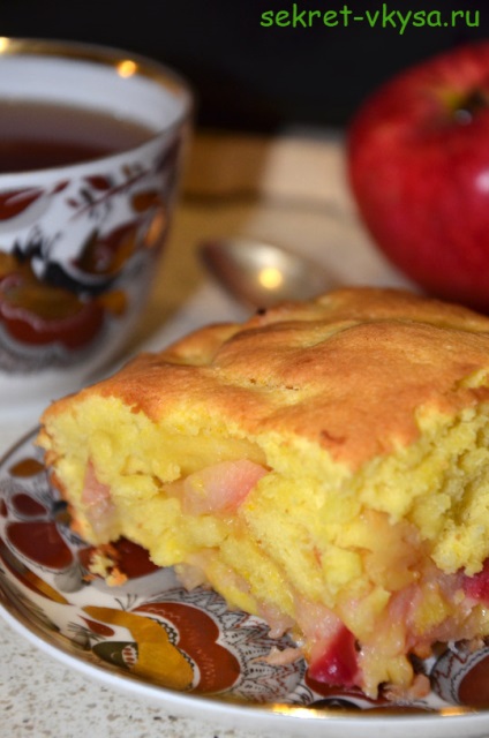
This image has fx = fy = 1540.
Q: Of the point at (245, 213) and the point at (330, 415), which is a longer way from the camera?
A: I'd go with the point at (245, 213).
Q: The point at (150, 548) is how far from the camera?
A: Its depth is about 331 millimeters.
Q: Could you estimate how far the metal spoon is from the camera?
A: Looks like 454 millimeters.
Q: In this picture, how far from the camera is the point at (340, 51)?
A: Depth: 542 millimeters.
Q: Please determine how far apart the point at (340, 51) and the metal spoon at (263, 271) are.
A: ~124 millimeters
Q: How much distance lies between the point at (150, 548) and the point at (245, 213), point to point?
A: Estimated: 212 millimeters.
